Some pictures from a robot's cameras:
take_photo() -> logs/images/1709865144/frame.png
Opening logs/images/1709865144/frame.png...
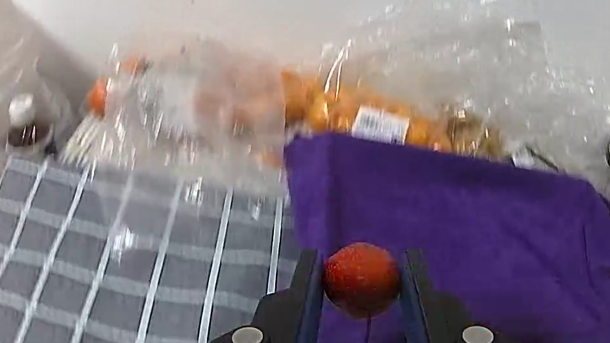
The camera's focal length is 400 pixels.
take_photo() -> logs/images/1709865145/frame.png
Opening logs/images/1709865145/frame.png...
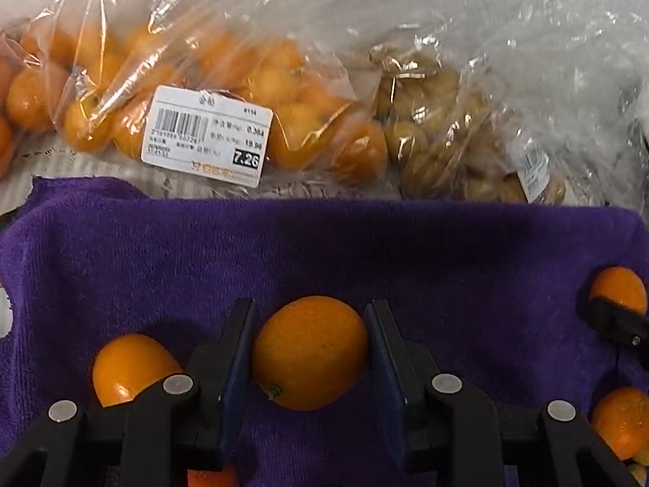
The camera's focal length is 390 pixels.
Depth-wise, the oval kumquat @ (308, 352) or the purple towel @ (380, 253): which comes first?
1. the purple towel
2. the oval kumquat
2. the oval kumquat
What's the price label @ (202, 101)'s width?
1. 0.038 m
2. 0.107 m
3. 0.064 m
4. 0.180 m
1. 0.038 m
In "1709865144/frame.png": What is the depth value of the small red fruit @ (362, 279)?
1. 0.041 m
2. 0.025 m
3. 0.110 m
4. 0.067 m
3. 0.110 m
